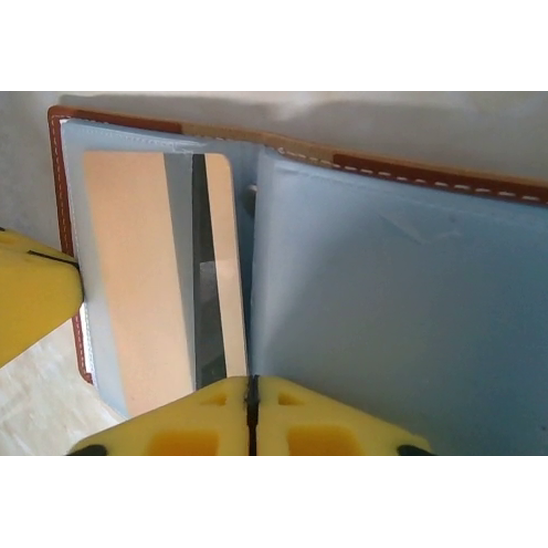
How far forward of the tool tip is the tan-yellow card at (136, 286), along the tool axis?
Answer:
The gripper's remaining advance to be level with the tan-yellow card at (136, 286) is 30 millimetres.
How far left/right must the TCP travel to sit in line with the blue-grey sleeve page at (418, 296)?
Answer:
To be in line with the blue-grey sleeve page at (418, 296), the fingertips should slide 26 millimetres to the right.
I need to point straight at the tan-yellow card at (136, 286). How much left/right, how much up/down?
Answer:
To center the tan-yellow card at (136, 286) on the tool axis, the gripper moves 31 millimetres to the left and 10 millimetres up.
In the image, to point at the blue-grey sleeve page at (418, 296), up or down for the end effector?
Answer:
To line up on the blue-grey sleeve page at (418, 296), the camera view shows the gripper should go up.
